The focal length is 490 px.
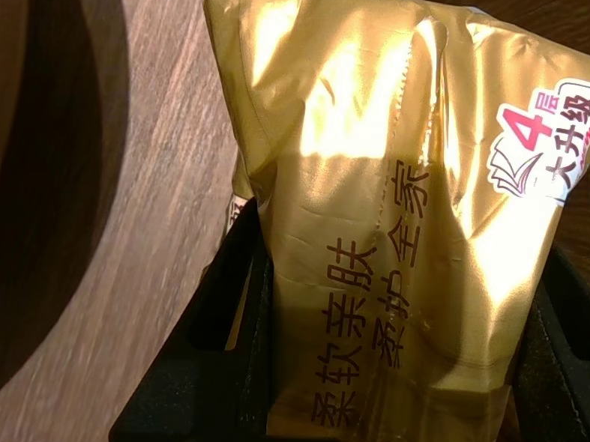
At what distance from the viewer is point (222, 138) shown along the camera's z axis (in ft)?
0.72

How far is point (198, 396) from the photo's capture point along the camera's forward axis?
0.259ft

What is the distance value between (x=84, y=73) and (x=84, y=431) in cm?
15.5

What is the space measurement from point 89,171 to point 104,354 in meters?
0.08

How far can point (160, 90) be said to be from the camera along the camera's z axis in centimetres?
21.9

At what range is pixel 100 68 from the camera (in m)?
0.22

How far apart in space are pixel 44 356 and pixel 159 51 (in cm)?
14.0

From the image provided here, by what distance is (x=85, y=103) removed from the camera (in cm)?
21.8

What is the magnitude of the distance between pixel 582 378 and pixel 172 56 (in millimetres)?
200

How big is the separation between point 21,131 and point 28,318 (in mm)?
79

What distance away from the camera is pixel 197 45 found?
0.22m

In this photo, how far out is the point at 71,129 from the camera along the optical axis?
0.22 metres

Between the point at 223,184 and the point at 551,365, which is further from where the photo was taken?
the point at 223,184

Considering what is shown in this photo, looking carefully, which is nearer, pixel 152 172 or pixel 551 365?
pixel 551 365

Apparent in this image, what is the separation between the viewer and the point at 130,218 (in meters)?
0.22

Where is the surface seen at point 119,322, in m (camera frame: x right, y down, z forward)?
(-0.075, 0.044, 0.221)

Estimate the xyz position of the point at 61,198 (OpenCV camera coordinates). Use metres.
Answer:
(-0.098, -0.010, 0.219)

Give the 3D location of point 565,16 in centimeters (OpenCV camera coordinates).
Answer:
(8.9, -6.7, 15.1)

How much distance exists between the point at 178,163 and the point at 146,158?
13 millimetres

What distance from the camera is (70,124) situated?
0.715 feet
